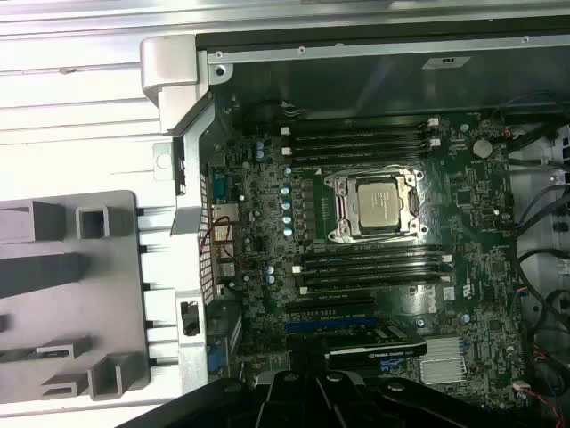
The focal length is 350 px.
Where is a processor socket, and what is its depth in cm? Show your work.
Location: (377, 205)
Edges: (335, 207), (418, 202)
Size in pixels = sqrt((418 - 335)**2 + (207 - 202)**2) = 83 px
Physical size ~ 8.5 cm
Distance from the camera = focal length * physical size / size in pixels = 350 * 8.5 / 83 = 35.8 cm
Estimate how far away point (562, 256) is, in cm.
35.7
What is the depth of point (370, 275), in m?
0.355
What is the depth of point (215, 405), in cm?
9.7
